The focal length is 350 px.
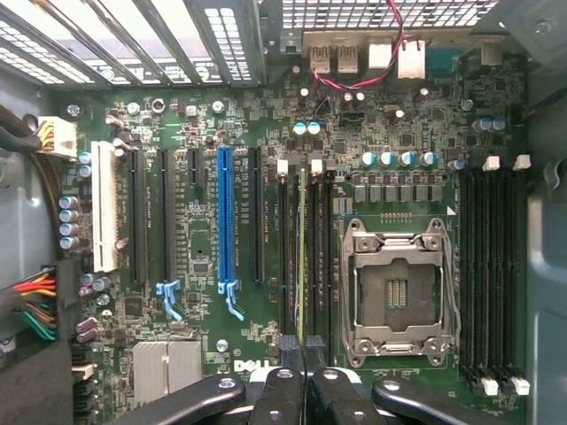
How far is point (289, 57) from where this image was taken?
0.233 meters

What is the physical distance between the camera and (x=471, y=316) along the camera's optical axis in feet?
0.796

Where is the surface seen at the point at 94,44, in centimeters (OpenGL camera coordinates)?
(-9.8, 9.0, -18.0)

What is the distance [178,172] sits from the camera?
244 mm

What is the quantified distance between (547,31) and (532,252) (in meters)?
0.143

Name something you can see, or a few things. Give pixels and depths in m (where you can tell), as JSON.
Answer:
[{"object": "CPU socket", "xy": [396, 291], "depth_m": 0.242}, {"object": "white latch clips", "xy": [316, 165], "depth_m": 0.224}, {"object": "ram", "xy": [301, 248]}, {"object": "motherboard", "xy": [196, 266], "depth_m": 0.245}]

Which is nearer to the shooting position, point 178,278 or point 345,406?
point 345,406

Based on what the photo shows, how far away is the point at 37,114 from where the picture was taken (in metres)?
0.231

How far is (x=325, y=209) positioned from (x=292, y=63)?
10.3cm

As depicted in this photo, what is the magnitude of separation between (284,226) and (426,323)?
0.120m

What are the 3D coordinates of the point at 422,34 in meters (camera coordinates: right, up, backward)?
(0.084, 0.110, -0.209)

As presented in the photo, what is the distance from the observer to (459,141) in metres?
0.242

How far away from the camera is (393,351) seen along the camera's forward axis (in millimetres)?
241

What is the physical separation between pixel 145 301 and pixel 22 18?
0.576 feet

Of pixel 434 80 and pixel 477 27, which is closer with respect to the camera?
pixel 477 27

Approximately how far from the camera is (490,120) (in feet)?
0.773

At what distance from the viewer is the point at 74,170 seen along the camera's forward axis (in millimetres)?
243

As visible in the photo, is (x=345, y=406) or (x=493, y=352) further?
(x=493, y=352)
